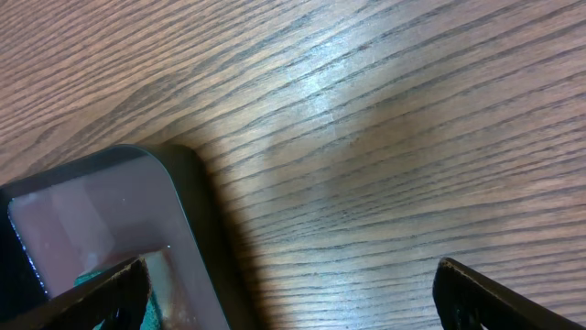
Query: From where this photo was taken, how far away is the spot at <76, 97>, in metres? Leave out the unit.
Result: 0.197
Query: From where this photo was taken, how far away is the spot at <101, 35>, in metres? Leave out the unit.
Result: 0.182
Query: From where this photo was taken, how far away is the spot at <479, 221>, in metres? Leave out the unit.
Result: 0.162
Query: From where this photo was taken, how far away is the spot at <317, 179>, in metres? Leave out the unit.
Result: 0.175
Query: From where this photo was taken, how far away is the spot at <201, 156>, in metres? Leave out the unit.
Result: 0.188
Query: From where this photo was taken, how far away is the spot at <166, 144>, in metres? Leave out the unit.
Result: 0.190
